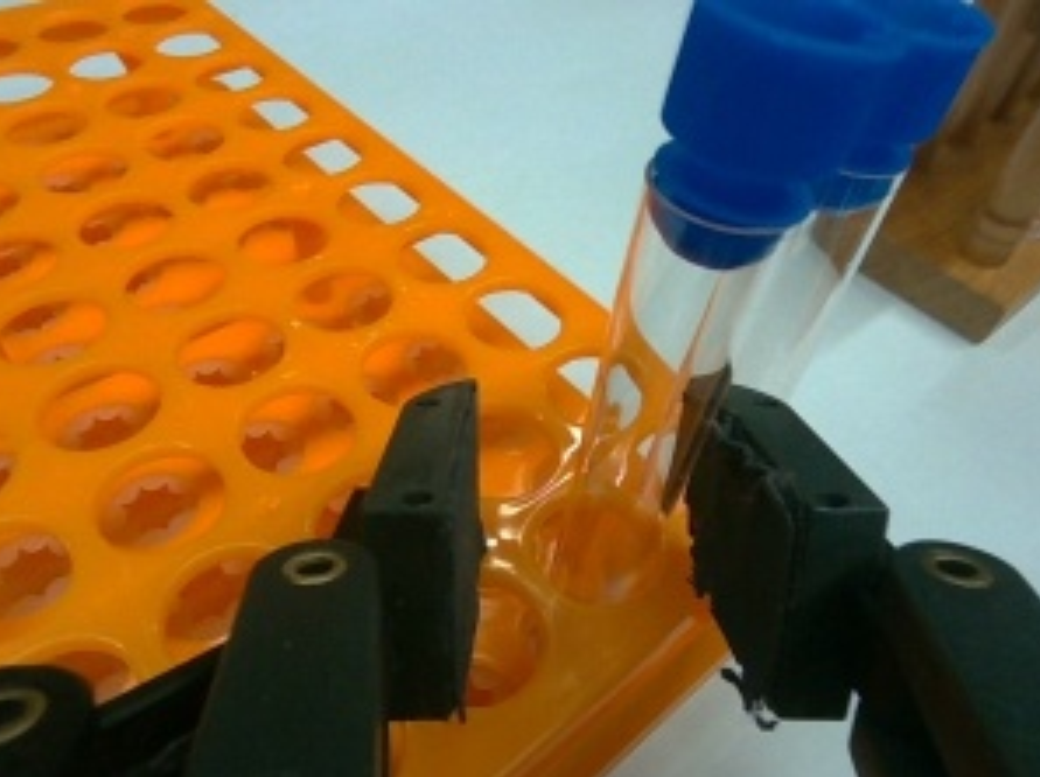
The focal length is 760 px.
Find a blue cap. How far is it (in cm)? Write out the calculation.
Position in the image: (782, 61)
Edges: (668, 96), (844, 155)
Apparent span = √((844 − 668)² + (155 − 96)²) = 186 px
True span ≈ 1.4 cm
Distance = focal length × true span / apparent span = 760 × 1.4 / 186 = 5.7 cm
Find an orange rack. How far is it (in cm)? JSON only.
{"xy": [134, 281], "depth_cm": 14.4}
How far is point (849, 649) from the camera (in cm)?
7.4
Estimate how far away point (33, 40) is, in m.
0.200
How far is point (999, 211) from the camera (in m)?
0.210
